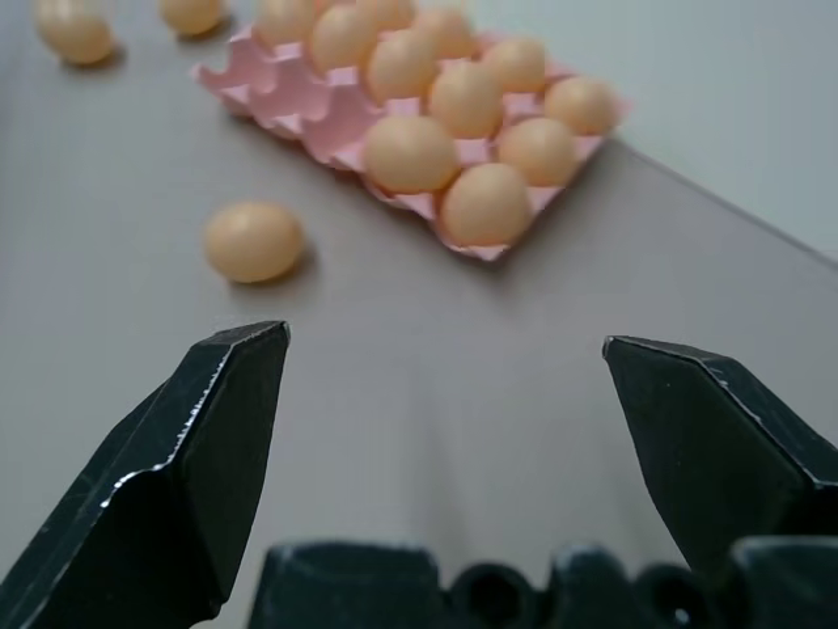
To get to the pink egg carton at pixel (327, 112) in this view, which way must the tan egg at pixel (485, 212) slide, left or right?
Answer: Left.
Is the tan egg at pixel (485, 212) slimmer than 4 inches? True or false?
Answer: True.
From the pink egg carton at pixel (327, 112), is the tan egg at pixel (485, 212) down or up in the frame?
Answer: Down.
